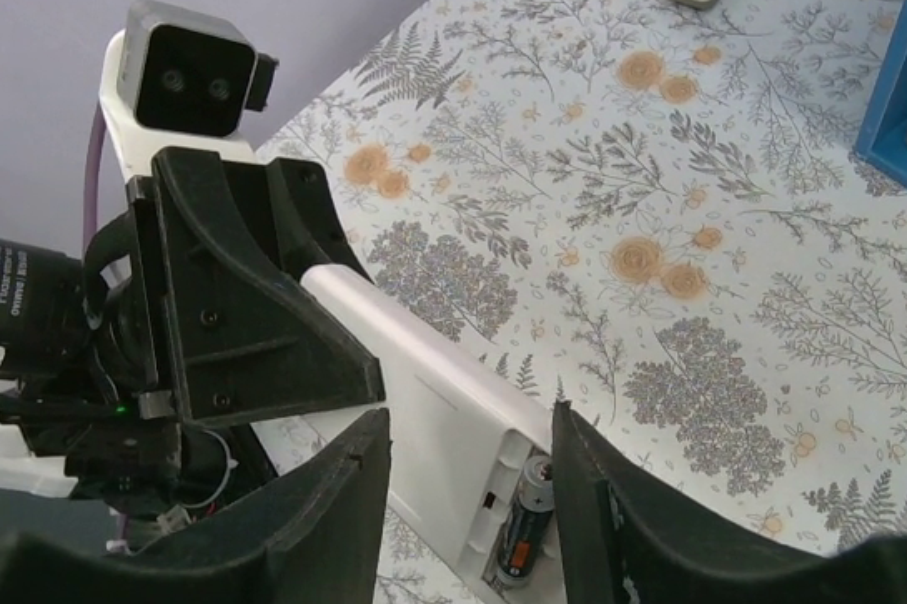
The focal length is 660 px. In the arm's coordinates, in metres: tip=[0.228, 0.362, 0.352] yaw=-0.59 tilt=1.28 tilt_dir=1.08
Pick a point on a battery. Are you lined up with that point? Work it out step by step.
Battery: at (533, 501)
Going straight down, the gripper lands at: (490, 437)
Error right in the image ≈ 0.009 m
Error up in the image ≈ -0.016 m
Image right, in the arm's axes = (cos(yaw), sin(yaw)) = (cos(-0.59), sin(-0.59)) = (0.831, -0.556)
Image up, in the arm's axes = (-sin(yaw), cos(yaw)) = (0.556, 0.831)
Move = error right × image right + error up × image up = 0.009 × (0.831, -0.556) + (-0.016) × (0.556, 0.831) = (-0.001, -0.018) m
Goal = tip + move = (0.228, 0.362) + (-0.001, -0.018) = (0.227, 0.344) m
Length of the move = √((-0.001)² + (-0.018)²) = 0.018 m
Lined up (within 0.02 m)? 0.018 < 0.02, so yes
